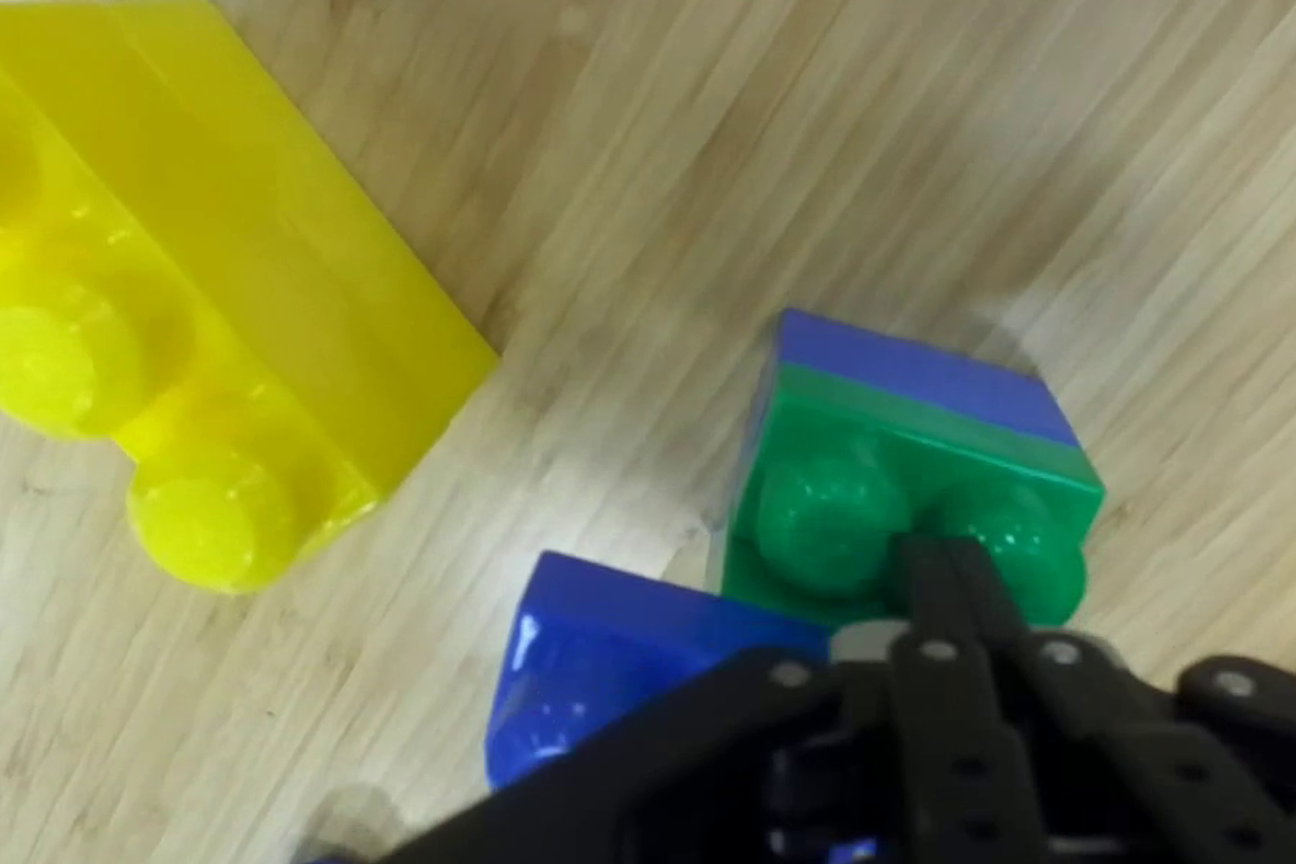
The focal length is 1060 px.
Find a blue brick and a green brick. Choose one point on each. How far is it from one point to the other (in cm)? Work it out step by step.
Blue brick: at (955, 383), depth ≈ 21.7 cm
Green brick: at (871, 470), depth ≈ 17.9 cm
Difference in the image plane ≈ 2.8 cm
Depth difference = 21.7 - 17.9 = 3.8 cm
Total distance = sqrt(difference in the image plane^2 + depth difference^2) = sqrt(2.8^2 + 3.8^2) = 4.7 cm
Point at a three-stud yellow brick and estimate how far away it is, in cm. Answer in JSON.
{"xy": [213, 318], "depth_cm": 16.5}
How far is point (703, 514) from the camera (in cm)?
26.1
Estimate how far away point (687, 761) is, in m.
0.103
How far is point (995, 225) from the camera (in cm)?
22.8
